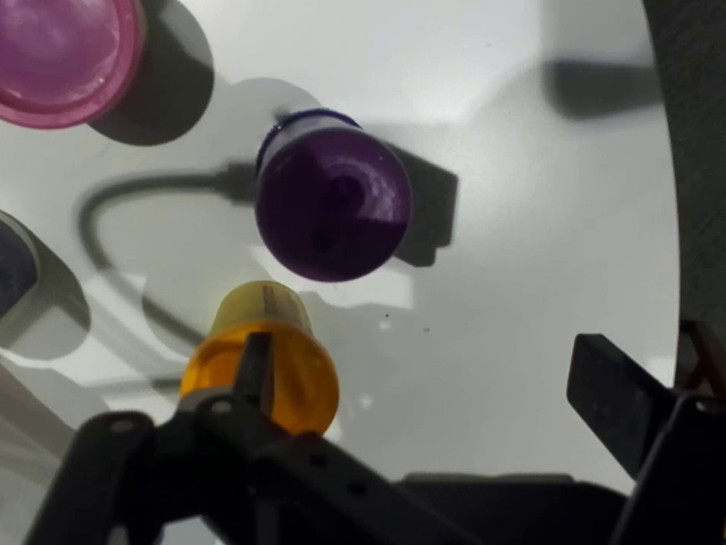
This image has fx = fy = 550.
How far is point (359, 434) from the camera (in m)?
0.260
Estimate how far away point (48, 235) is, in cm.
21.1
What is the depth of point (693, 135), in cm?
103.0
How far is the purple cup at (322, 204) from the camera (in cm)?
15.5
